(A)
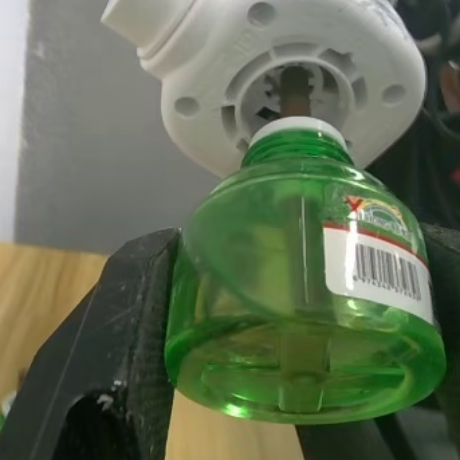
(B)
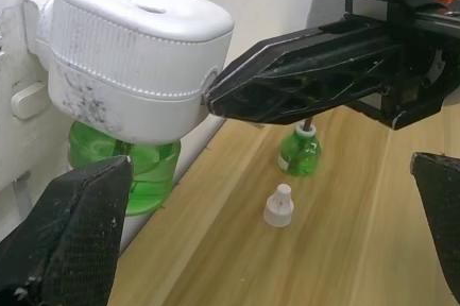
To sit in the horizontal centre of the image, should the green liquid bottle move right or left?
Right.
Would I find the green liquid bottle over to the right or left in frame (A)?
Right.
